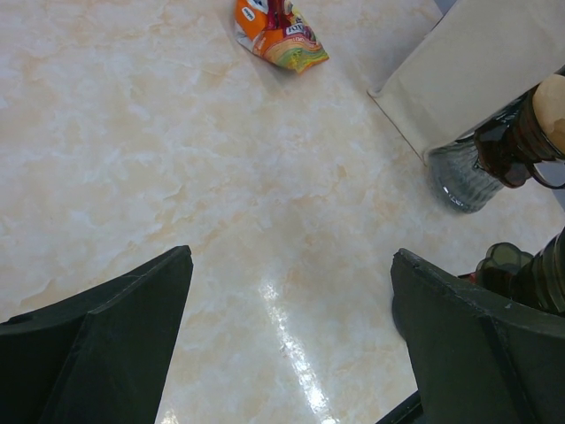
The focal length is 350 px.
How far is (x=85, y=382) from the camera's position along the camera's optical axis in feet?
0.25

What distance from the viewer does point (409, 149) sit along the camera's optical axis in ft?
1.73

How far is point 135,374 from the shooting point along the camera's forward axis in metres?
0.10

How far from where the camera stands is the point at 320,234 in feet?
1.37

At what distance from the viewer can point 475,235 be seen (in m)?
0.51

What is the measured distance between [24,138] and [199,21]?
26.5 cm

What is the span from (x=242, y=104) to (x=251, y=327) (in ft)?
0.89

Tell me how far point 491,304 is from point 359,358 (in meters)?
0.33

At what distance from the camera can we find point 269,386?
33.7 centimetres

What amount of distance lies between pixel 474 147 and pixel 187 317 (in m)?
0.41

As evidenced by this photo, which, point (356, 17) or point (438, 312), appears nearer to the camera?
point (438, 312)

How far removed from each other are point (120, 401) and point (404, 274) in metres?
0.10

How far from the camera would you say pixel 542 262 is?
258mm

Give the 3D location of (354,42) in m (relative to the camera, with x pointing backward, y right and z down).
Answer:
(-0.568, 0.119, -0.280)

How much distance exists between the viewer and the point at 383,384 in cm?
38.0

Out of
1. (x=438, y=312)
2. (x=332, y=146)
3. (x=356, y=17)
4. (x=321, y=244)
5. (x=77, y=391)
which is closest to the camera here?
(x=77, y=391)

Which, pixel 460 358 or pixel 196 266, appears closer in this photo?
pixel 460 358

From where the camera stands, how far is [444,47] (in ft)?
1.41

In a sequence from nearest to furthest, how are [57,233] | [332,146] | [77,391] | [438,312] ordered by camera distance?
[77,391] < [438,312] < [57,233] < [332,146]

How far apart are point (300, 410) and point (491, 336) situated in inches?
12.47

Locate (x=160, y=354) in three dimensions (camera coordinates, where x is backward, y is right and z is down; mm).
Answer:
(-117, -41, 48)

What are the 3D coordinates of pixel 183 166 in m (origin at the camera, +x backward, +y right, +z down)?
(-0.384, -0.109, -0.050)

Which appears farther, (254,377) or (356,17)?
(356,17)
